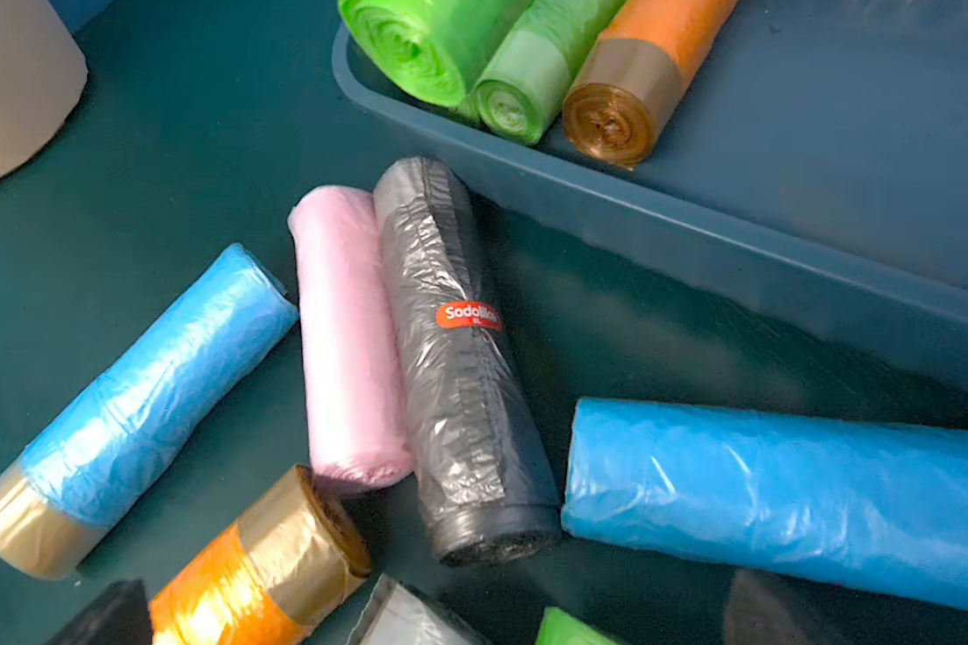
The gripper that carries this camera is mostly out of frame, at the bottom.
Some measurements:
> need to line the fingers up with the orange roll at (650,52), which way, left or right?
right
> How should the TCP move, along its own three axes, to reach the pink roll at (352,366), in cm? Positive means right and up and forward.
(-3.0, -4.4, 13.9)
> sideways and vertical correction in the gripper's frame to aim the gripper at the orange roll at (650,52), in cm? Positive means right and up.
(9.5, 6.1)
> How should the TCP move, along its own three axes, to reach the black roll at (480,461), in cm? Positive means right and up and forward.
(1.7, -4.3, 8.7)
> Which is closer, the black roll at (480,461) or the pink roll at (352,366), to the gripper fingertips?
black roll
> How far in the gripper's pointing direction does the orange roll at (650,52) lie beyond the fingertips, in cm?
20.5
